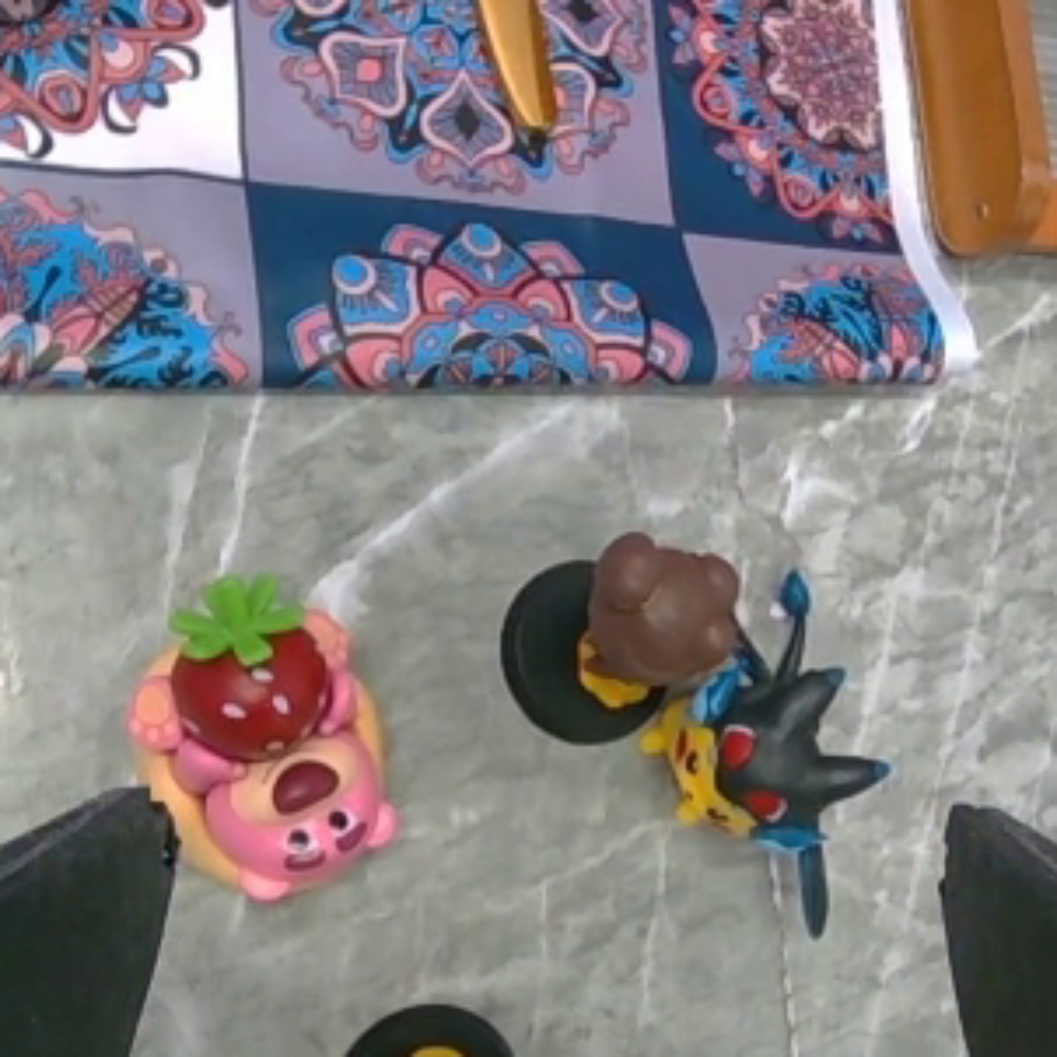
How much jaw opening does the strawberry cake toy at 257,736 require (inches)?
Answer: I'd estimate 1.9 inches.
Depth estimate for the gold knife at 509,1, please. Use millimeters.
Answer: Looks like 360 millimeters.
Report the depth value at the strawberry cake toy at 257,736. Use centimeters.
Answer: Maybe 27.1 centimeters.
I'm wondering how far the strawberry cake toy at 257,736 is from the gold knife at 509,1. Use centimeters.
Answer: Straight line: 21.4 centimeters.
